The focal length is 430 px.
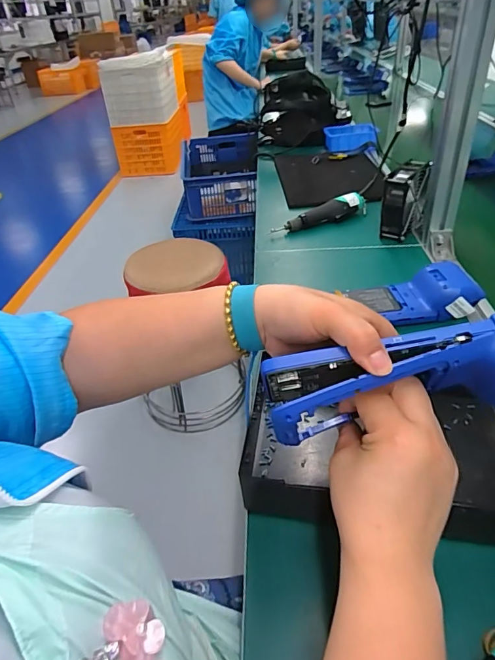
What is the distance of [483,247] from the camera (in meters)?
1.170

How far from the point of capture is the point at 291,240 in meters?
0.847

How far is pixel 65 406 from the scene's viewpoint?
0.384m

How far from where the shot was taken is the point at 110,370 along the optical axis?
38.9 centimetres

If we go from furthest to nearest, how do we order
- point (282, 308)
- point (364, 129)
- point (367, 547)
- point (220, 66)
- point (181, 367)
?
point (220, 66), point (364, 129), point (181, 367), point (282, 308), point (367, 547)

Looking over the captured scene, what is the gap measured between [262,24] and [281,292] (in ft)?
8.782

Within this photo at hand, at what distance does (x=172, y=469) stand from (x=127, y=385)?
100.2cm

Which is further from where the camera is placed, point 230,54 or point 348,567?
point 230,54

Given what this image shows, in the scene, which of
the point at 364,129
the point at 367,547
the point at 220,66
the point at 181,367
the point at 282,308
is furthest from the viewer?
the point at 220,66

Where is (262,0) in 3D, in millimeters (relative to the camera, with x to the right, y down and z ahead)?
(82, -1738, 2097)

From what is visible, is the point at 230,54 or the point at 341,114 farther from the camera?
the point at 230,54

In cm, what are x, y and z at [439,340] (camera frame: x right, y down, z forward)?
(13.1, 0.6, 30.4)

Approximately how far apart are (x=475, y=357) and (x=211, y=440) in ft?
3.695

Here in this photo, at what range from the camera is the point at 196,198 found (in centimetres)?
168.3

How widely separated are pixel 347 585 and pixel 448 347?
0.530 ft

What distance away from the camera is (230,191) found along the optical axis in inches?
65.67

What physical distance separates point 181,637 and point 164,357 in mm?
193

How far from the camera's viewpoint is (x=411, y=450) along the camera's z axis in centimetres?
29.1

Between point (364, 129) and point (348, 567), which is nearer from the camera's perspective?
point (348, 567)

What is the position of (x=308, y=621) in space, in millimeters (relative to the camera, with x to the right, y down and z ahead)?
(46, 220, 361)

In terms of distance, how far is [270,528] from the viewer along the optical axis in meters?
0.408

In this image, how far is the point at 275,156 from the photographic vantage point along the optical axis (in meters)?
1.236

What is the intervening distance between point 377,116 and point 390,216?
1.201 metres
